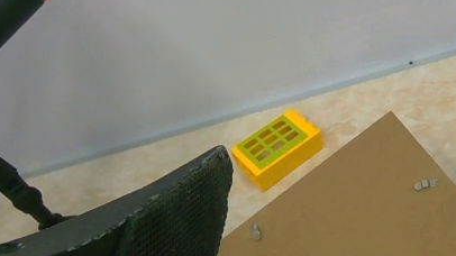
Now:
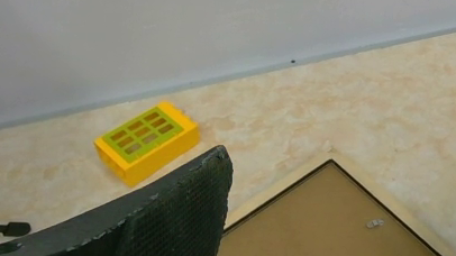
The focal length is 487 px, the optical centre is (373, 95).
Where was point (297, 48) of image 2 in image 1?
[413, 49]
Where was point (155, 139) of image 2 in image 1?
[282, 146]
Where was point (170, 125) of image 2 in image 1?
[295, 132]
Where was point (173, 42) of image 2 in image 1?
[296, 52]
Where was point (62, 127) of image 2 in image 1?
[206, 137]
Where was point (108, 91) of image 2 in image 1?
[242, 102]
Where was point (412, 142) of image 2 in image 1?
out of view
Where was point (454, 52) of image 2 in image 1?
out of view
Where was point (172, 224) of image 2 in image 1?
on the gripper
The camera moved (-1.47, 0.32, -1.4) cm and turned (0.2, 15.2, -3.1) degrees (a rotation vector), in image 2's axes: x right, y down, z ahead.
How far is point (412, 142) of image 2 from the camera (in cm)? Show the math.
In image 1: out of view, so can't triangulate
Estimated depth: about 66.2 cm
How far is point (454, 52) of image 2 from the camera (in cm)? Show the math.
In image 1: out of view, so can't triangulate
Estimated depth: about 82.5 cm
